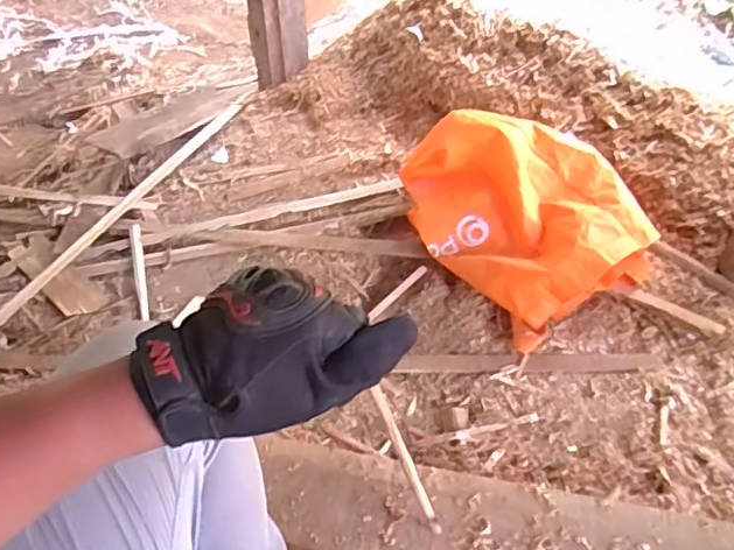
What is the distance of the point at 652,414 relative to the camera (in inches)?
32.16

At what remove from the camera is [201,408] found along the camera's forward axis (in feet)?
1.109

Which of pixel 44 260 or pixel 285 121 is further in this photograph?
pixel 285 121

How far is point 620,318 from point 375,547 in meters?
0.467

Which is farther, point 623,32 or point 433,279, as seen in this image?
point 623,32

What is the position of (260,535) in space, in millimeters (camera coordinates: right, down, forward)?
(-94, 230, 569)

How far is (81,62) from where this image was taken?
54.24 inches

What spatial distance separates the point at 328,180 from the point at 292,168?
0.072 m

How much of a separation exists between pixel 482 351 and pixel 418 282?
143mm

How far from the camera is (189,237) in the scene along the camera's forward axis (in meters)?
1.018

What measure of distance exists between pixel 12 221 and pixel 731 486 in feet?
3.554

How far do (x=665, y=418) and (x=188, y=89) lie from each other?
1.018 metres

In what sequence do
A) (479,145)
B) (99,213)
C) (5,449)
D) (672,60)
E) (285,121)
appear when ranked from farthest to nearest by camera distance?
(672,60) → (285,121) → (99,213) → (479,145) → (5,449)

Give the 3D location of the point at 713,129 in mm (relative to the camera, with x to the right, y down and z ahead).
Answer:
(493, -207, 962)

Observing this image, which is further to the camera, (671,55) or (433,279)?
(671,55)

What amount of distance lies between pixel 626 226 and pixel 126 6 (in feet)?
4.625

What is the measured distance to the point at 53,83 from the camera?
1333mm

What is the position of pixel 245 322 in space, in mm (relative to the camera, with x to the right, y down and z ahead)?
(-65, 25, 344)

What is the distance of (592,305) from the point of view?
918 mm

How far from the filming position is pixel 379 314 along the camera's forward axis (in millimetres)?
934

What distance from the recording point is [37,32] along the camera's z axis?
4.922 feet

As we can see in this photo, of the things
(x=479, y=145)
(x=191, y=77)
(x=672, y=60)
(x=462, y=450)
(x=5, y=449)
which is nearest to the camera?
(x=5, y=449)

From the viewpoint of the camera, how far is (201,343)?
1.154 feet
